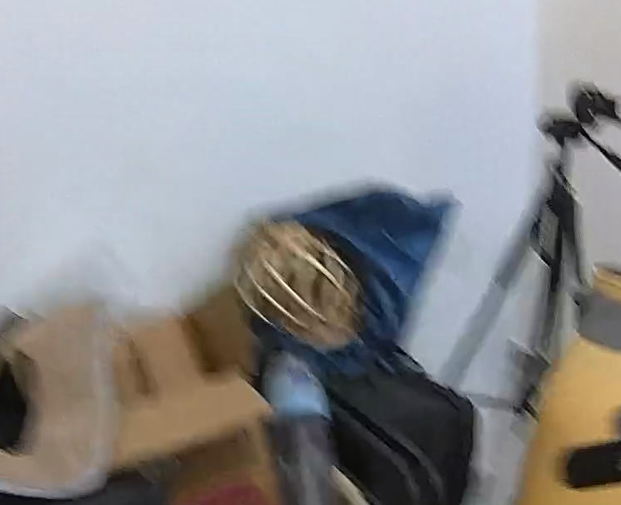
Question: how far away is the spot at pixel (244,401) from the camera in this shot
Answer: In camera coordinates, the spot at pixel (244,401) has a depth of 62.2 cm.

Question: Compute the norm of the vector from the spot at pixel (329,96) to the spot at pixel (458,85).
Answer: From the spot at pixel (329,96) to the spot at pixel (458,85) it is 34.2 cm.

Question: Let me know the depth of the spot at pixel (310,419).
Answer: The distance from the camera to the spot at pixel (310,419) is 71.3 cm.

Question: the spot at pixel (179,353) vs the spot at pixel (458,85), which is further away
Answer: Comparing the spot at pixel (179,353) with the spot at pixel (458,85), the object at greater depth is the spot at pixel (458,85).

